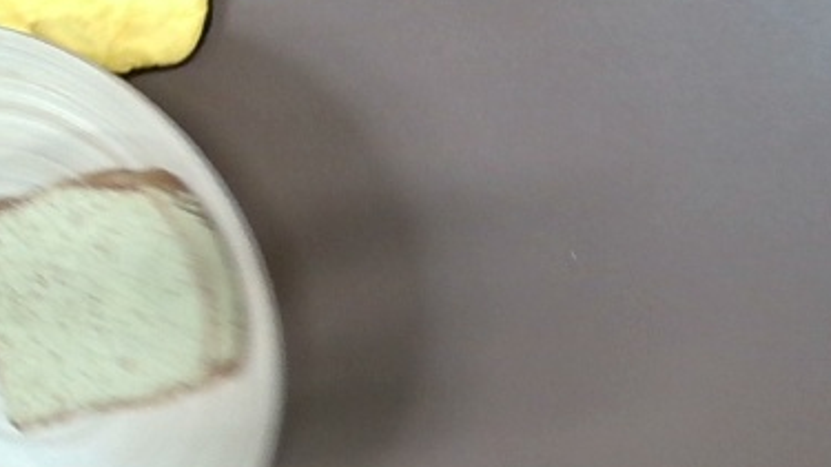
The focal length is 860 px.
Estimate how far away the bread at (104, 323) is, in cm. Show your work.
Real size ≈ 12.1 cm
Opposite edges: (73, 180), (123, 405)
Apparent size = √((123 - 73)² + (405 - 180)²) = 230 px
Depth = focal length · real size / apparent size = 860 · 12.1 / 230 = 45.2 cm
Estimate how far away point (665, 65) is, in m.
0.418
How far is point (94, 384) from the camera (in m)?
0.454
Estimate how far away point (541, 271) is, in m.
0.447
